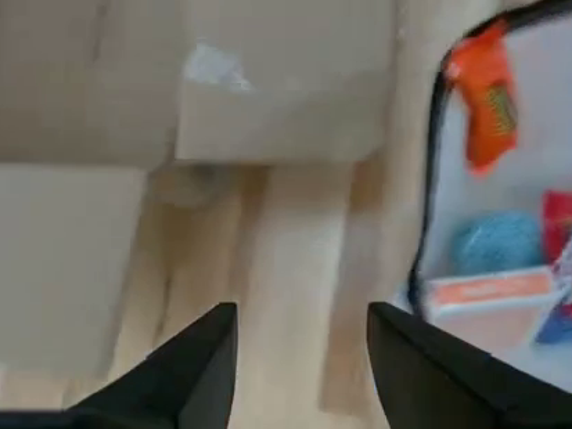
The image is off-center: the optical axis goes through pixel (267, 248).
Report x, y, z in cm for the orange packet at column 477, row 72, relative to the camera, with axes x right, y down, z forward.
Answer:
(12.1, -10.0, 25.5)
